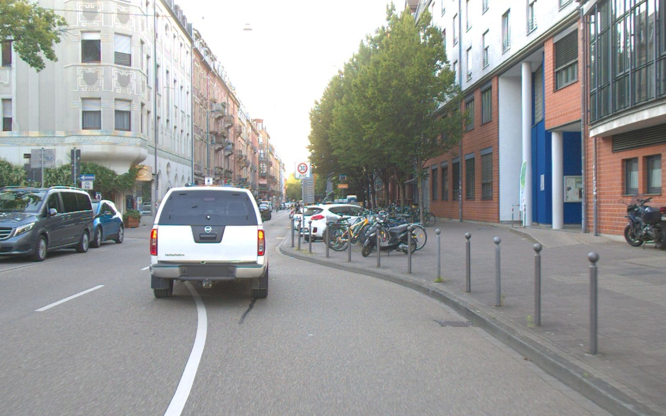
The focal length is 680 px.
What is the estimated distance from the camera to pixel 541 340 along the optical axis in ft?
23.6

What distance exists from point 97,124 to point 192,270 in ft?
106

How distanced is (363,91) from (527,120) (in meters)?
8.73

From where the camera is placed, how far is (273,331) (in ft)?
27.0

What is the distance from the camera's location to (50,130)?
129 ft

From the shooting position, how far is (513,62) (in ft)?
99.3

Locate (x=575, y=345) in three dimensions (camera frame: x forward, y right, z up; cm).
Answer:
(693, 247, -133)

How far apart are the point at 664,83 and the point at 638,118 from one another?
1470 millimetres

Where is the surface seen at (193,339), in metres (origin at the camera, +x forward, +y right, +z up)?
(7.70, -1.59, -1.43)

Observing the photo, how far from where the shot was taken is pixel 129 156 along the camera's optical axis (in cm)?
3973

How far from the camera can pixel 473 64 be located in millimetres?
37822

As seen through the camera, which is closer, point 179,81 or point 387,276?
point 387,276

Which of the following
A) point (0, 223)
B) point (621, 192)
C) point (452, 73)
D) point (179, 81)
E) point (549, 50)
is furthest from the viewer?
point (179, 81)

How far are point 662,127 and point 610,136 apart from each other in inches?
120

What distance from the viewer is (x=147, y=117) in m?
46.3

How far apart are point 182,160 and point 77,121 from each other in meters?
19.1

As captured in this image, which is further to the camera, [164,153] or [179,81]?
[179,81]

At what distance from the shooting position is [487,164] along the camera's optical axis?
116 feet

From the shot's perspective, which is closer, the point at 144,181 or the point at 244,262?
the point at 244,262

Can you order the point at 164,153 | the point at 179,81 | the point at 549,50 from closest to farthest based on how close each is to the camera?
the point at 549,50, the point at 164,153, the point at 179,81

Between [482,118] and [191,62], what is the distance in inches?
1359

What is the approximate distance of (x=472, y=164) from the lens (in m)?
38.6

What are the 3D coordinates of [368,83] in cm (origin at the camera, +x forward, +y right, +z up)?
(3703, 195, 646)
